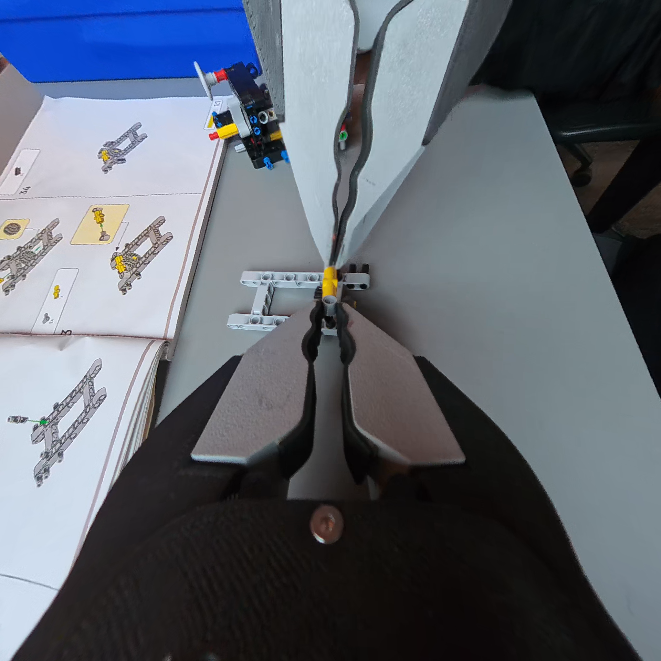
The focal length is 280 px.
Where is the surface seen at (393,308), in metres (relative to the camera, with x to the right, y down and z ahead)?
(0.041, -0.014, 0.180)

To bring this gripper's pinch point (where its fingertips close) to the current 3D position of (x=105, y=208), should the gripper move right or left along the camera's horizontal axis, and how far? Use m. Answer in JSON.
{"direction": "left", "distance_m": 0.180}

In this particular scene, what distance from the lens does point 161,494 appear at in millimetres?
58

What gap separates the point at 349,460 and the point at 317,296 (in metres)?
0.10

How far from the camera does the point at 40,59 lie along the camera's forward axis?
28.9cm

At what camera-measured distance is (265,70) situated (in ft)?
0.33

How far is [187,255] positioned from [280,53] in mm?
141

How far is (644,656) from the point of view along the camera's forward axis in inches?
4.43

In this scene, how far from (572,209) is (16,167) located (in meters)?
0.46

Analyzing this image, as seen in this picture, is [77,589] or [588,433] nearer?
[77,589]

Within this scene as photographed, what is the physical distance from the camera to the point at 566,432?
0.481 ft

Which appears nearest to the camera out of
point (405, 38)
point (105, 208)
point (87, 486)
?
point (405, 38)

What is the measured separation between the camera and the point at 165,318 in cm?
18.1

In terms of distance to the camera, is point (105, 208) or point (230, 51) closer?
point (105, 208)

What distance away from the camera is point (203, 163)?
0.777 feet

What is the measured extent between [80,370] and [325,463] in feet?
0.50

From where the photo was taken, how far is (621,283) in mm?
265

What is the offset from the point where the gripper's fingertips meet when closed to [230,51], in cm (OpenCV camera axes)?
(-9.9, -26.1, 12.2)

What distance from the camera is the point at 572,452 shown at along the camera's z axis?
0.14m

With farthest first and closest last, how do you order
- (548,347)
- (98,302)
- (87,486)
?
(98,302), (548,347), (87,486)

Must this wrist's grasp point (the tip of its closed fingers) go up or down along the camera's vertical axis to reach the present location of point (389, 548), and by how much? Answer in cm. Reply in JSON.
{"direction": "down", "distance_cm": 5.2}

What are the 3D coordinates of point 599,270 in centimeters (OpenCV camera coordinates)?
(17.8, -4.0, 18.3)

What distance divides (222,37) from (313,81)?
0.27 metres

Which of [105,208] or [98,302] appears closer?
[98,302]

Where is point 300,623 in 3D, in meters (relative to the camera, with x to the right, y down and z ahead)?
(-0.004, 0.042, 0.039)

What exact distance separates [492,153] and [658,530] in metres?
0.26

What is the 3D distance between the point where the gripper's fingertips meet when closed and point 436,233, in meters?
0.11
